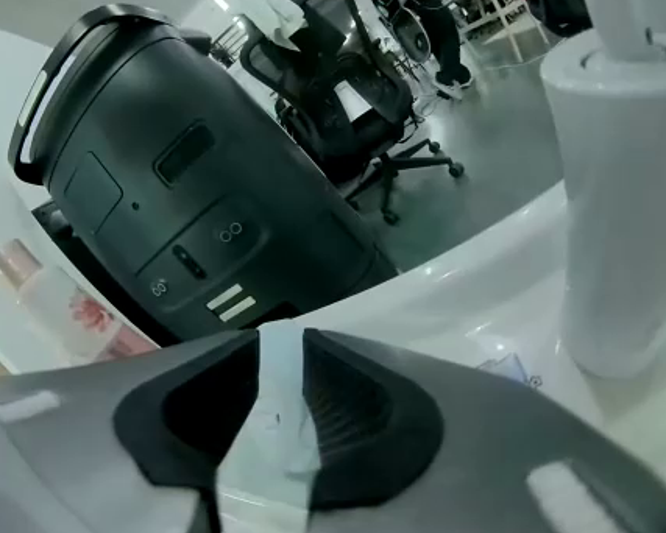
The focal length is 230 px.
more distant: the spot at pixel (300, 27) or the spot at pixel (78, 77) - the spot at pixel (300, 27)
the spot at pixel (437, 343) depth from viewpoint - 5.0 inches
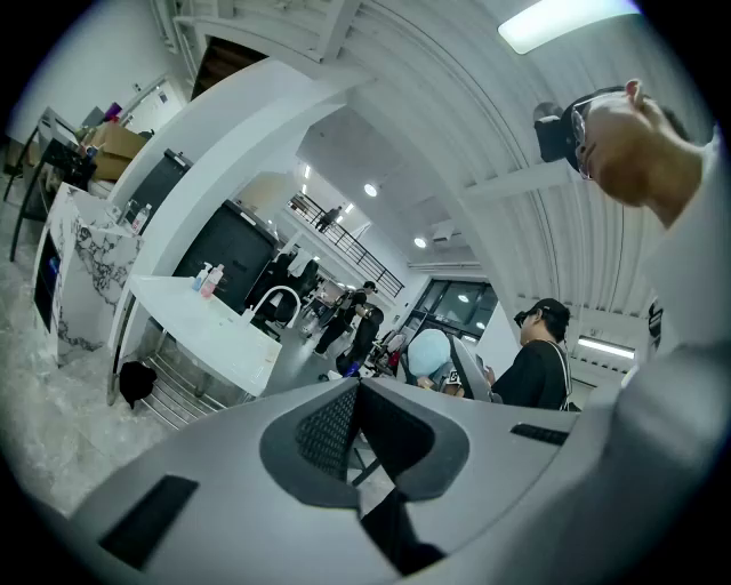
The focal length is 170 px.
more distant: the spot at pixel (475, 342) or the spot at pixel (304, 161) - the spot at pixel (304, 161)
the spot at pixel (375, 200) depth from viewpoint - 227.2 inches
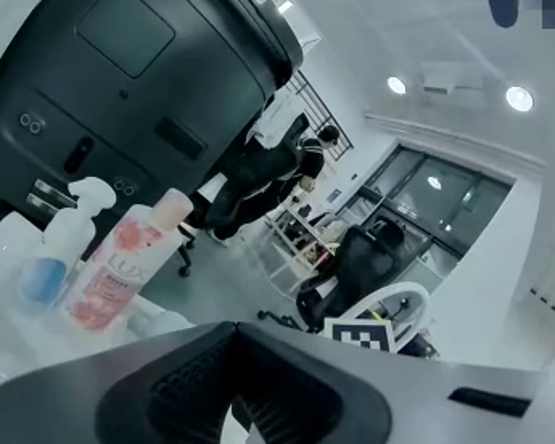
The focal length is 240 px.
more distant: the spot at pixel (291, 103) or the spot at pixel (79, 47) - the spot at pixel (291, 103)
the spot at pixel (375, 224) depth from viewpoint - 60.7 inches
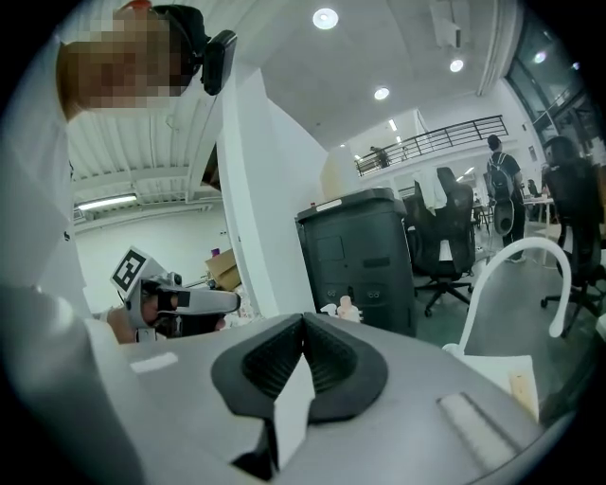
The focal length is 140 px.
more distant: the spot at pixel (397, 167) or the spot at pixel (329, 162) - the spot at pixel (397, 167)
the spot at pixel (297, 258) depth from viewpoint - 29.1 inches
